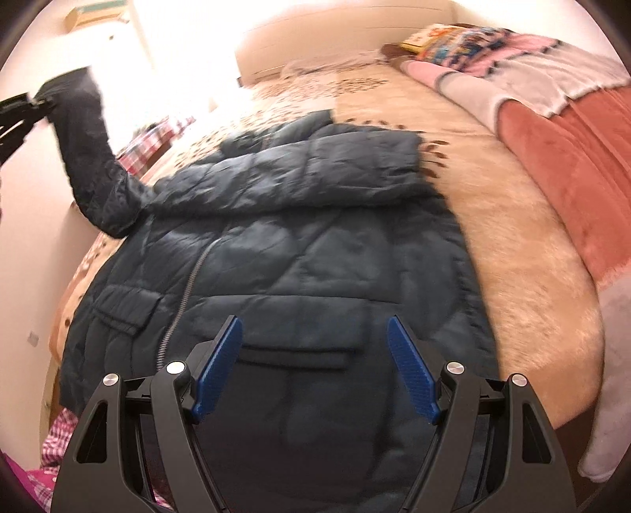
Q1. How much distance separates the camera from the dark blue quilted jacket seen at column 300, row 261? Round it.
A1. Approx. 21 centimeters.

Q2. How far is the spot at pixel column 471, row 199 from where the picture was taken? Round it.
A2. Approx. 24 centimeters.

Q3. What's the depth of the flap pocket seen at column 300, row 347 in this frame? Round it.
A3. Approx. 16 centimeters.

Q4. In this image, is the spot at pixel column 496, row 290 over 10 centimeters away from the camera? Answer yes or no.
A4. Yes.

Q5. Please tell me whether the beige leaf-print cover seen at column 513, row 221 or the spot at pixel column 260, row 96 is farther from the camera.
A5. The spot at pixel column 260, row 96.

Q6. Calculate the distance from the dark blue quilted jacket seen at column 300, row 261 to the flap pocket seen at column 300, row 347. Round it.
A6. Approx. 8 centimeters.

